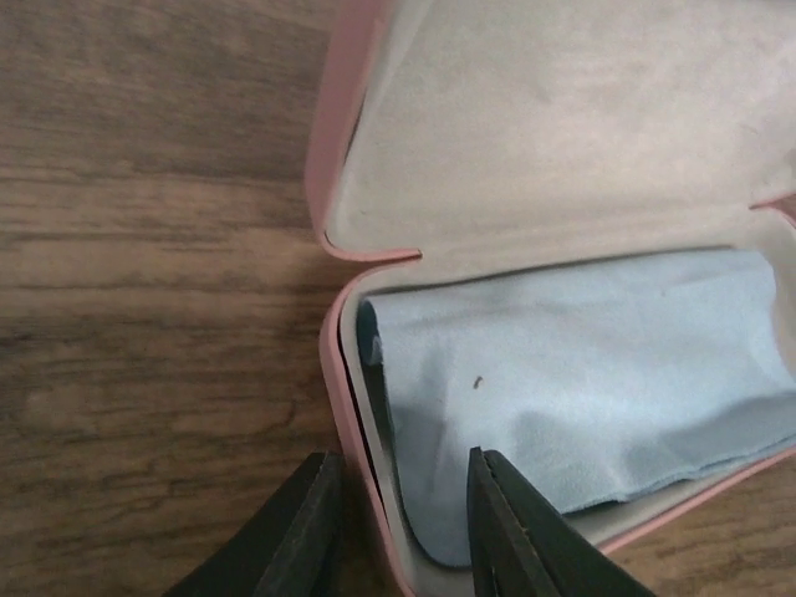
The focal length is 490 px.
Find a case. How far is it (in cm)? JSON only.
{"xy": [513, 136], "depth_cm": 8.7}
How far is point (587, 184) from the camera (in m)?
0.109
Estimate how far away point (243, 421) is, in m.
0.097
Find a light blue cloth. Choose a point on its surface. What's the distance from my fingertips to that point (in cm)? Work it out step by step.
Where the fingertips would meet: pixel (406, 480), depth ≈ 9.5 cm
Light blue cloth: pixel (623, 378), depth ≈ 11.7 cm
Ahead = object depth − fingertip depth = 11.7 − 9.5 = 2.2 cm
Right of the fingertips ≈ 5.3 cm
Down from the fingertips ≈ -1.6 cm
Straight-line distance = √(ahead² + right² + down²) = √(2.2² + 5.3² + (-1.6)²) = 6.0 cm
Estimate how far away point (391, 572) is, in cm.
8.6
